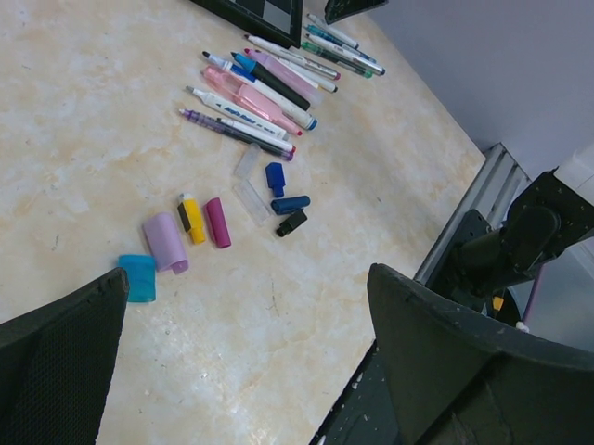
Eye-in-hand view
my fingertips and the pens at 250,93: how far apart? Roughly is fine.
Approximately 12 in
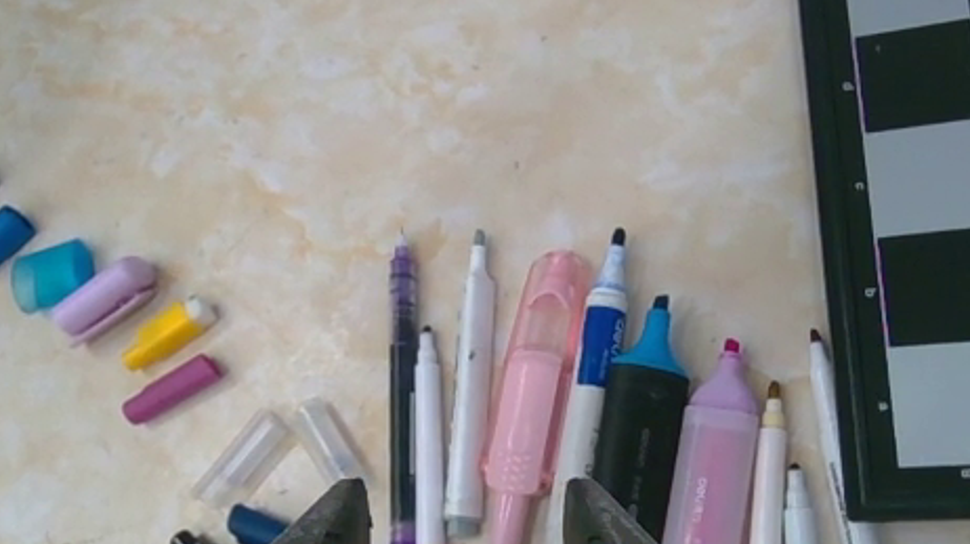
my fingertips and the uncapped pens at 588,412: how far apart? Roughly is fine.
Approximately 6 in
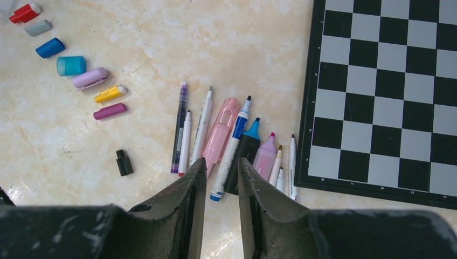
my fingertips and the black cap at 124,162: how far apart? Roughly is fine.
Approximately 8 in
